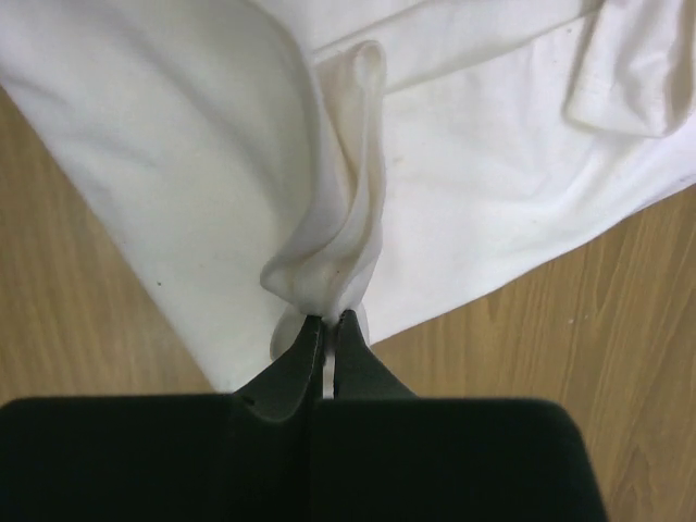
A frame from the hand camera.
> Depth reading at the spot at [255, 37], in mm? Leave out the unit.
173
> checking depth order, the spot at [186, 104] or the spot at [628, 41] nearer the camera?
spot at [186, 104]
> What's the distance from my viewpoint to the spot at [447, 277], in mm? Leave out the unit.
232
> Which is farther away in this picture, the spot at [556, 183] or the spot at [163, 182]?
spot at [556, 183]
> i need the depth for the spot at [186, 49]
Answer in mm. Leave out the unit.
168
